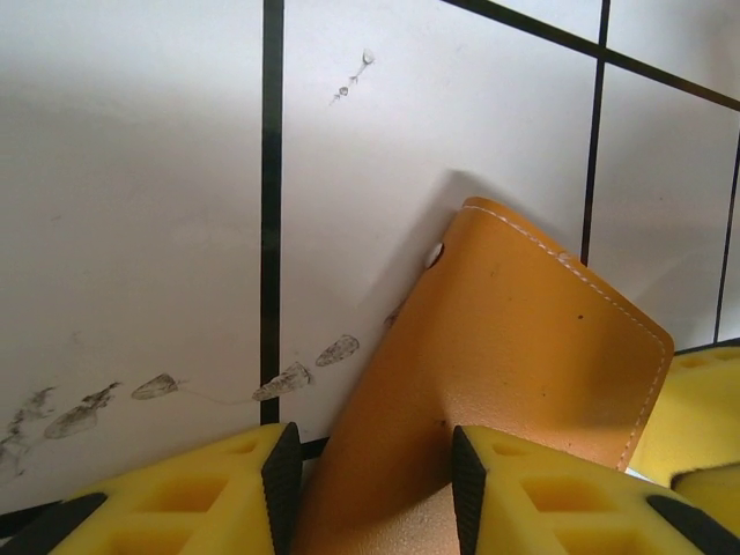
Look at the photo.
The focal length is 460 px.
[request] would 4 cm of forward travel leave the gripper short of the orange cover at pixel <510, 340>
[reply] no
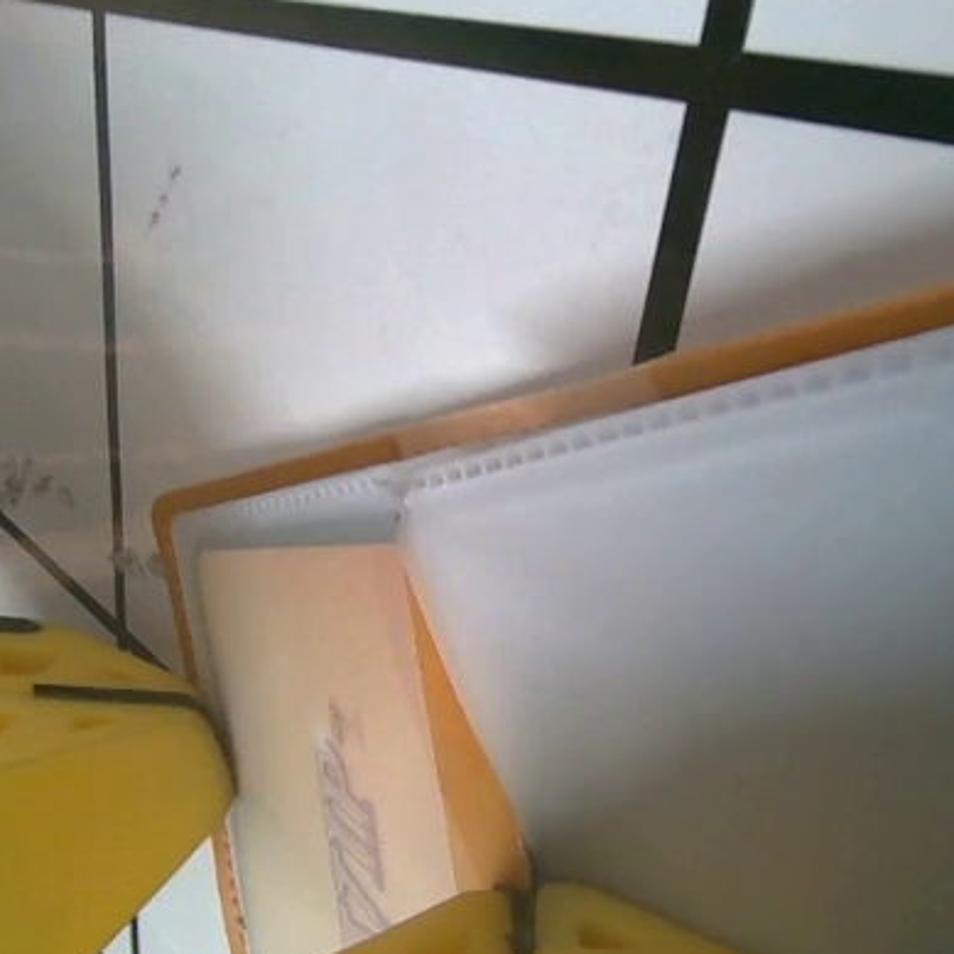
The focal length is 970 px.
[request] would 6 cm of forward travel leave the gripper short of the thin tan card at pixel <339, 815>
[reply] no
